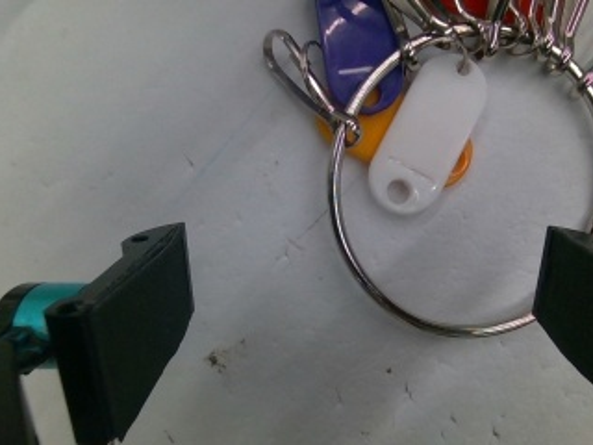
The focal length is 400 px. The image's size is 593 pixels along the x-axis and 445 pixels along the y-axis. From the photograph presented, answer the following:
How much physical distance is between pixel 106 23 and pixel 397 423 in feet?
0.49

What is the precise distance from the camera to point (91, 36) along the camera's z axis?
0.12 metres

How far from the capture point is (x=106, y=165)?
4.82 inches

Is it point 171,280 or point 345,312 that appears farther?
point 345,312

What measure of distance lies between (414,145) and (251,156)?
0.05 metres

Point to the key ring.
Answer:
(475, 195)

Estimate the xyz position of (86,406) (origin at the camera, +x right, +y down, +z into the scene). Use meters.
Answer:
(-0.032, 0.028, 0.062)

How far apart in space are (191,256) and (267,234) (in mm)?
24

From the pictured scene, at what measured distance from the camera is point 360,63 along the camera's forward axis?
0.363 feet

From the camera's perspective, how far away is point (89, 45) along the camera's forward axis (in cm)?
12.2

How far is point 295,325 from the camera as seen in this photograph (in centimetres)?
12.2

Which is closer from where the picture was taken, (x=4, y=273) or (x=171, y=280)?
(x=171, y=280)

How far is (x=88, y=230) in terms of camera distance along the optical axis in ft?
0.40

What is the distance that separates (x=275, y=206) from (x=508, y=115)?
0.249ft

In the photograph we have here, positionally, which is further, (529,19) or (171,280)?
(529,19)

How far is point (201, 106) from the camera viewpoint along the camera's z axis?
0.397ft

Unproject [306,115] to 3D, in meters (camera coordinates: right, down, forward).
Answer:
(0.003, -0.032, 0.120)

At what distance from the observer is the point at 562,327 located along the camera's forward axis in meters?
0.08
